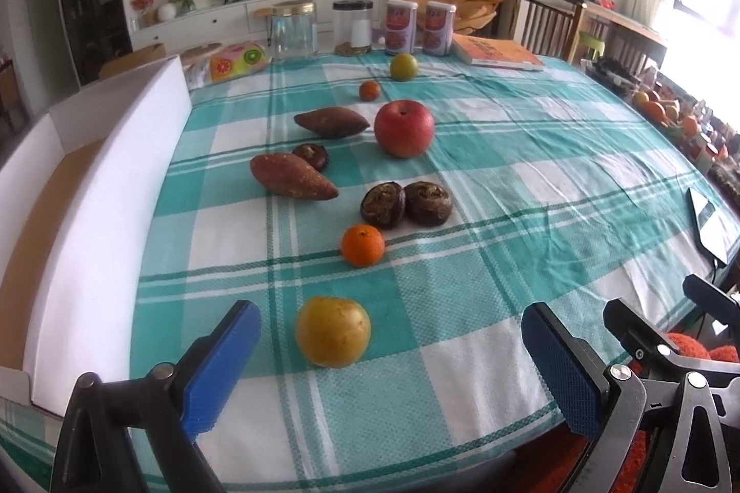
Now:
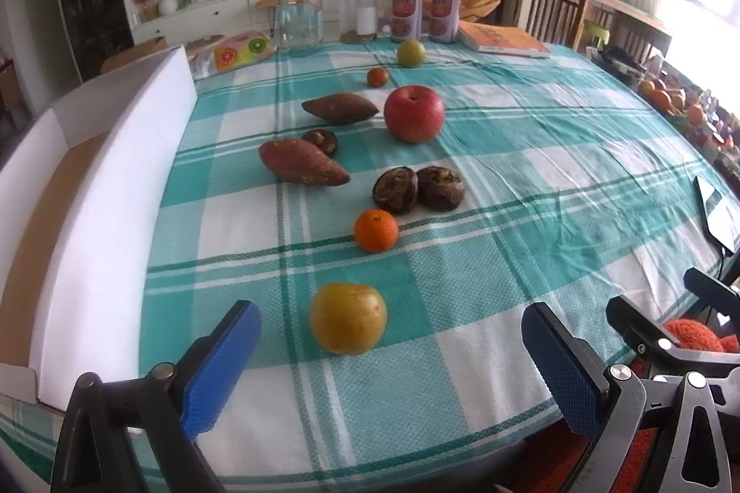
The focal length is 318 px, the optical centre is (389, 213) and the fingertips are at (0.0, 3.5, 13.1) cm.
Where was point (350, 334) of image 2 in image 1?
[333, 347]
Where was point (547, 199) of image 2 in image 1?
[536, 214]
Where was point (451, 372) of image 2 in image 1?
[435, 386]
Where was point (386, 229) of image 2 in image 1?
[372, 244]
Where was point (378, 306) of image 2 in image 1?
[362, 320]
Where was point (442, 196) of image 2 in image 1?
[429, 211]
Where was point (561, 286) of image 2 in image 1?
[548, 301]
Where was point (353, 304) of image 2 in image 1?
[337, 319]
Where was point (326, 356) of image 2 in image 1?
[312, 369]
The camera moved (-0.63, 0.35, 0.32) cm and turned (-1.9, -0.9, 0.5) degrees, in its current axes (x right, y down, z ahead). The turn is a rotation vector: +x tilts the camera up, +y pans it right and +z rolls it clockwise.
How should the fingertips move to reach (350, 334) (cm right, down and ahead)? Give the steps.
Same point in image 1: (333, 347)
Lens distortion: too large to triangulate
Estimated depth: about 16.9 cm
Right of the camera: about -2.2 cm
Down from the camera: about 6.8 cm
Offset = (right, down, depth) - fingertips = (-2.2, 6.8, 16.9) - (0.0, 3.5, 13.1) = (-2.2, 3.3, 3.8) cm
Would the fingertips close on that exact spot? no
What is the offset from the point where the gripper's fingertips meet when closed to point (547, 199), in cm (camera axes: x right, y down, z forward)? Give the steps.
Same point in image 1: (536, 214)
Lens distortion: small
Without the rotation = (536, 214) rotated by (1.9, 0.9, -0.5) degrees = (542, 202)
Shift in x = 542 - 547 = -5 px, too small to triangulate
Estimated depth: about 29.8 cm
Right of the camera: about 16.3 cm
Down from the camera: about -1.4 cm
Offset = (right, down, depth) - fingertips = (16.3, -1.4, 29.8) - (0.0, 3.5, 13.1) = (16.3, -4.9, 16.7) cm
Would the fingertips close on that exact spot? no
